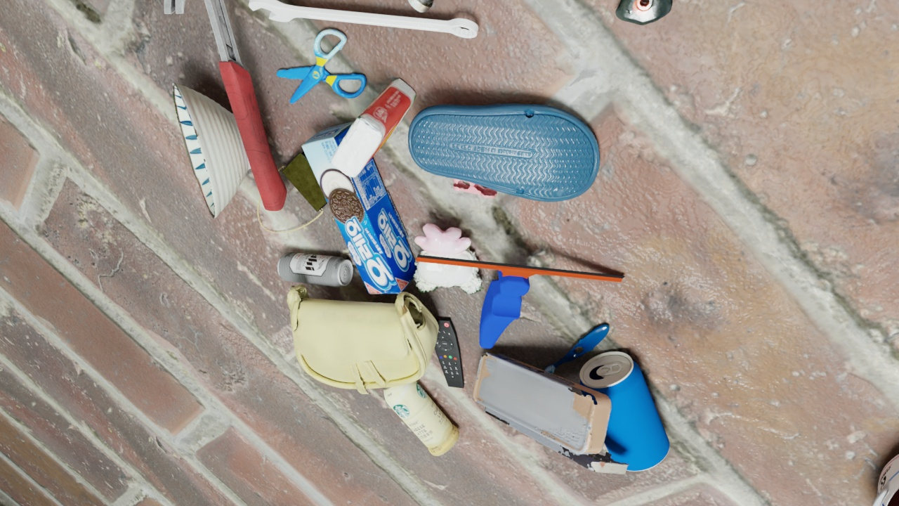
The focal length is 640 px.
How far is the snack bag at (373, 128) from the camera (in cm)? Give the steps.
Endpoints: (407, 84), (338, 170)
Actual size ≈ 12.5 cm
Size in the image = sqrt((407 - 338)^2 + (170 - 84)^2) = 110 px
Depth = focal length * actual size / size in the image = 640 * 12.5 / 110 = 72.7 cm
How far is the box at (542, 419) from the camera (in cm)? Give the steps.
Endpoints: (473, 388), (627, 465)
Actual size ≈ 22.6 cm
Size in the image = sqrt((627 - 473)^2 + (465 - 388)^2) = 172 px
Depth = focal length * actual size / size in the image = 640 * 22.6 / 172 = 84.1 cm
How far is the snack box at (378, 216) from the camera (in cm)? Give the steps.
Endpoints: (327, 129), (400, 292)
Actual size ≈ 23.2 cm
Size in the image = sqrt((400 - 327)^2 + (292 - 129)^2) = 179 px
Depth = focal length * actual size / size in the image = 640 * 23.2 / 179 = 82.9 cm
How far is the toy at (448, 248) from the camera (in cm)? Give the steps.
Endpoints: (430, 223), (430, 291)
Actual size ≈ 8.8 cm
Size in the image = 291 - 223 = 68 px
Depth = focal length * actual size / size in the image = 640 * 8.8 / 68 = 82.8 cm
